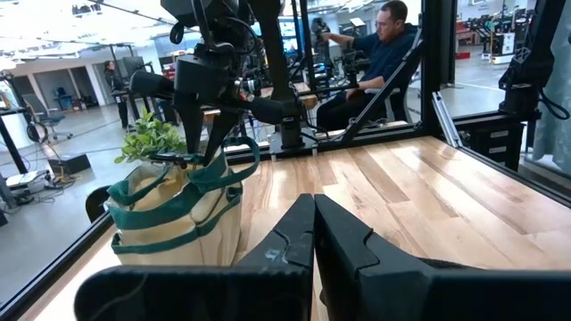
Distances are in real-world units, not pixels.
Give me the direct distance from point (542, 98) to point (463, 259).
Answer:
72.8 centimetres
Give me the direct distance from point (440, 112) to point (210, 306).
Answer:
84.8 centimetres
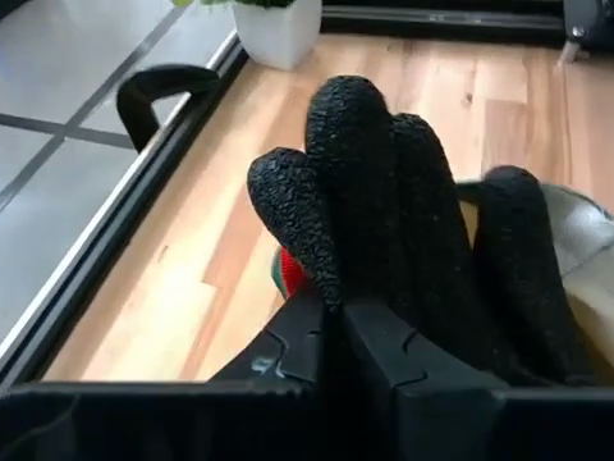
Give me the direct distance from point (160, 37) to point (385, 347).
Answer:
269.1 centimetres
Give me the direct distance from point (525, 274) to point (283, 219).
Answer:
7.3 centimetres
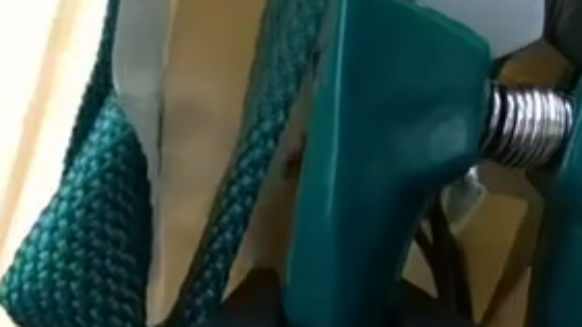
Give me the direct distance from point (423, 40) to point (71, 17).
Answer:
19.0 centimetres
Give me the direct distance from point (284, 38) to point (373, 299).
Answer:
4.2 centimetres
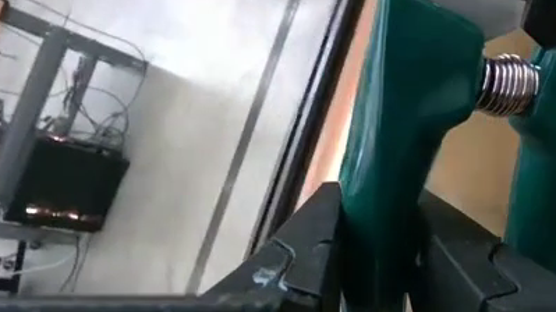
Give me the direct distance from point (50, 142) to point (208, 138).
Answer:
95.8 centimetres
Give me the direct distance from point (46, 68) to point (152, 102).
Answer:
63.4 centimetres
